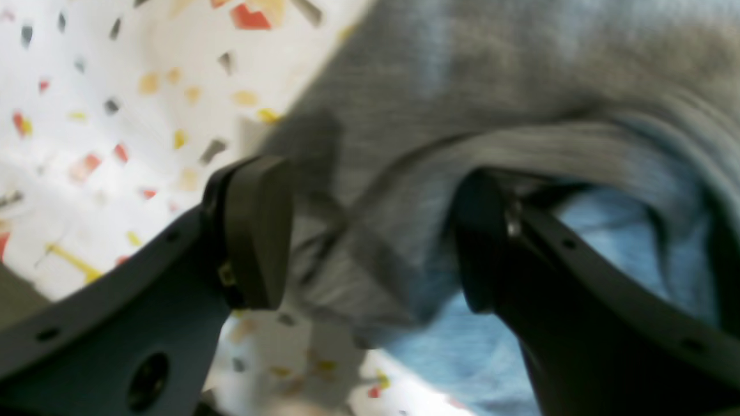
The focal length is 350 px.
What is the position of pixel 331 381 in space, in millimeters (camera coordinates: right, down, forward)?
(-19, 87, 174)

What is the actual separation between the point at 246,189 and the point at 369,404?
0.142 metres

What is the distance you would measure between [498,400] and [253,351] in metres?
0.121

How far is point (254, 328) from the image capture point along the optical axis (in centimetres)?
16.9

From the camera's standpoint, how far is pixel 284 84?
13.6 cm

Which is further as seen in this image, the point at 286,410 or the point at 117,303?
the point at 286,410

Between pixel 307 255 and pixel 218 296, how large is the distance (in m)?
0.048

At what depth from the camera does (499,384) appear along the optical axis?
157 mm

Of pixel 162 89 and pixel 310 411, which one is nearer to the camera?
pixel 162 89

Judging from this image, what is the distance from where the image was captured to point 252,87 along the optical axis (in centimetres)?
13.9

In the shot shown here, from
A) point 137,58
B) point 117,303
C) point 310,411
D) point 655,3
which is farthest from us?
point 310,411

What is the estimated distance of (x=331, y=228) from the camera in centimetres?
12.9

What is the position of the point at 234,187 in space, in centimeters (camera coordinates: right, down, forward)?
(-3.3, -0.5, 8.4)

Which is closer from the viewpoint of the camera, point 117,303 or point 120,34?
point 117,303

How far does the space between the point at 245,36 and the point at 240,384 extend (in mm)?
164

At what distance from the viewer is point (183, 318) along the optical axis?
0.247 ft

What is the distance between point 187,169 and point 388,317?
0.105 metres

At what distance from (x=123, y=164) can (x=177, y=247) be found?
10.5 cm

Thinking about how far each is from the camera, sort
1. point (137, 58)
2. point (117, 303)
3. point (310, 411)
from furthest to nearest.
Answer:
point (310, 411)
point (137, 58)
point (117, 303)

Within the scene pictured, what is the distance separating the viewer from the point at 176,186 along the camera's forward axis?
0.502 ft

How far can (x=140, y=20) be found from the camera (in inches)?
5.37

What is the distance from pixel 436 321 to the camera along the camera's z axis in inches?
5.21

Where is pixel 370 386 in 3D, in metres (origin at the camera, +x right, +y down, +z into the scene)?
(0.000, 0.089, 0.173)
